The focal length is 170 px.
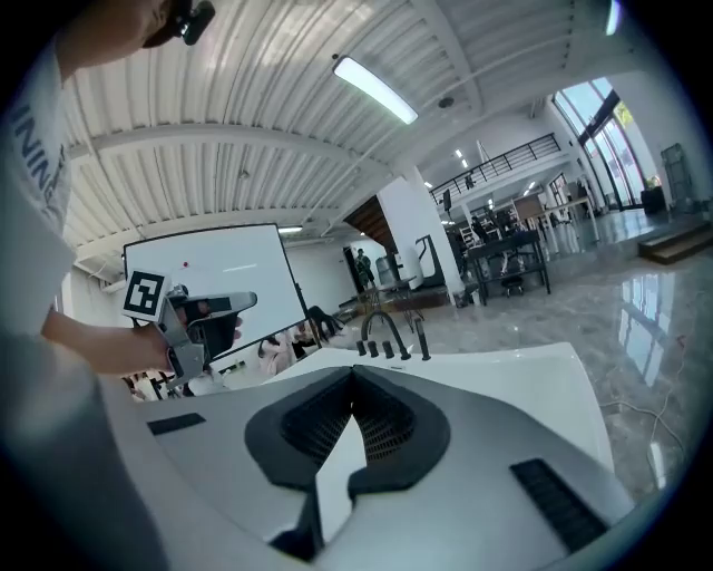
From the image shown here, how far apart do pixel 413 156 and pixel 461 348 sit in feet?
10.30

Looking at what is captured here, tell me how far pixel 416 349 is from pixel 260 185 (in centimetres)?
327.4

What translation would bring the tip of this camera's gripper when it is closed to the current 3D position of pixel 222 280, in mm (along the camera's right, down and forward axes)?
(-920, -55, 908)

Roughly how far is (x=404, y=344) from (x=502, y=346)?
1.19 m

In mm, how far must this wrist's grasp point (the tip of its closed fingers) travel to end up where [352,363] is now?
967

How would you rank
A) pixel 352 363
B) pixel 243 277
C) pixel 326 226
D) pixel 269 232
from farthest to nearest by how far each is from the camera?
pixel 326 226, pixel 269 232, pixel 243 277, pixel 352 363

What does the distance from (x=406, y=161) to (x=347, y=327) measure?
10.298ft

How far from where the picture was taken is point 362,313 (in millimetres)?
4555

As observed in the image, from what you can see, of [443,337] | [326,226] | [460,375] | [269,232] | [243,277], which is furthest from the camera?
[326,226]

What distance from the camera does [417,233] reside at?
3.77 metres

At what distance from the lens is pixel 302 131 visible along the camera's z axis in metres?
1.62

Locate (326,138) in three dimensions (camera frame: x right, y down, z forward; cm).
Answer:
(-36.7, -193.7, 189.1)

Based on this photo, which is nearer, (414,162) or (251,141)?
(251,141)

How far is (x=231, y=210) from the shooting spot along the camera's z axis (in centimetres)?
250.8

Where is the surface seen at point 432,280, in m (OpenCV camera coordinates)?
(1.663, -0.006, 3.367)

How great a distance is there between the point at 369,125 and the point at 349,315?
4148 millimetres

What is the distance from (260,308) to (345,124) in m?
2.38

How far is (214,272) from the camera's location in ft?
3.23

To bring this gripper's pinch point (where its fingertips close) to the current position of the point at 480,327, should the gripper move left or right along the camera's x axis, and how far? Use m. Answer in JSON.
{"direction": "right", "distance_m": 1.544}

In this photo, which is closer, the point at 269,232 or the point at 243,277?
the point at 243,277

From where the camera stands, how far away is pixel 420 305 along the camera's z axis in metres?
3.32

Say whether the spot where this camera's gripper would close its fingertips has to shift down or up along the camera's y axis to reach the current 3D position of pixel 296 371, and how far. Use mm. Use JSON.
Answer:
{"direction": "down", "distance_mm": 578}

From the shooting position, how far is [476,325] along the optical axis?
181.6 cm

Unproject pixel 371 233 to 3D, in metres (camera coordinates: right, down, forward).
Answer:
(0.554, -1.484, 5.183)

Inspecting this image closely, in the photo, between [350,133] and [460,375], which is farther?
[350,133]

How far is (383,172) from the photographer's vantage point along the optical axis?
2904 millimetres

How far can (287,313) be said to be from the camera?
4.330 ft
